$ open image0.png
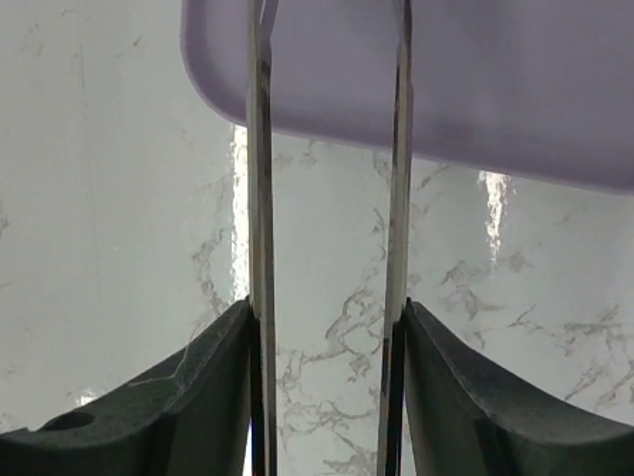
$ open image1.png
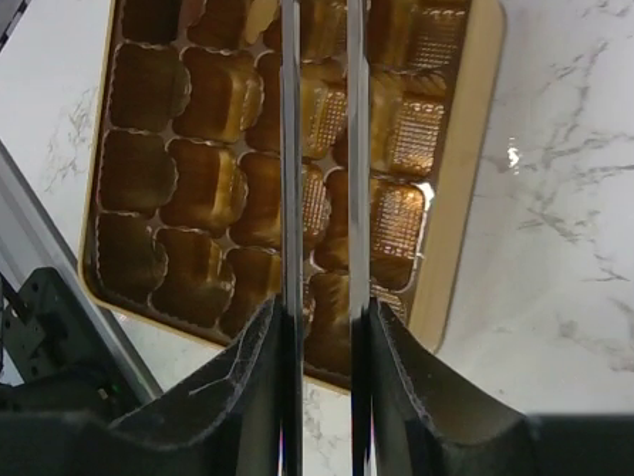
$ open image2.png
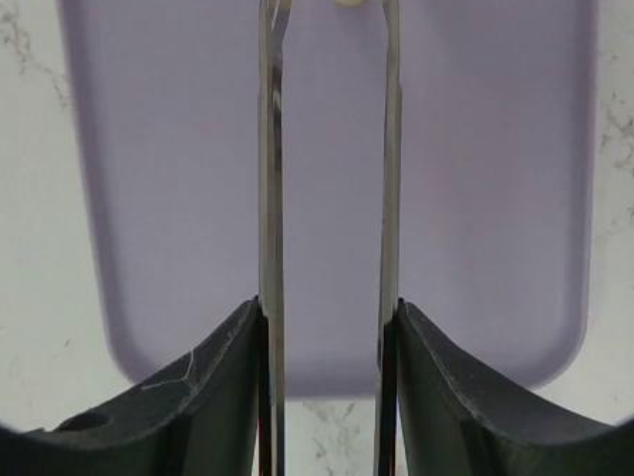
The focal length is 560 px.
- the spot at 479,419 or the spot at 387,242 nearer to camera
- The spot at 479,419.
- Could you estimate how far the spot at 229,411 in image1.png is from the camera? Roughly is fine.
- 0.08 m.
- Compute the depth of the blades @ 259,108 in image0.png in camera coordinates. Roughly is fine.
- 0.25 m.
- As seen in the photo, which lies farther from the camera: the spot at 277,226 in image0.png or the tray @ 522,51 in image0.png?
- The spot at 277,226 in image0.png.
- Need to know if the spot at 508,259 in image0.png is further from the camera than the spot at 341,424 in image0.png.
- No.
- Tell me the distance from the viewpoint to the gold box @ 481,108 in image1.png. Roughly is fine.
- 0.23 m.
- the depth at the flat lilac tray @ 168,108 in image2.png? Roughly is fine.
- 0.25 m.
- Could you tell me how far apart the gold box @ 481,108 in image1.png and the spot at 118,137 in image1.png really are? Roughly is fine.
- 0.18 m.
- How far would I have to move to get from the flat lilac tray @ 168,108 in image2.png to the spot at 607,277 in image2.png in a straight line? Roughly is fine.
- 0.21 m.
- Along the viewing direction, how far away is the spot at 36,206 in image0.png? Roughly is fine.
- 0.29 m.
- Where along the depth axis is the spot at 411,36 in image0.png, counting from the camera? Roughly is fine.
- 0.22 m.
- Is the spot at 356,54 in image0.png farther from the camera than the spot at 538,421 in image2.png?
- Yes.
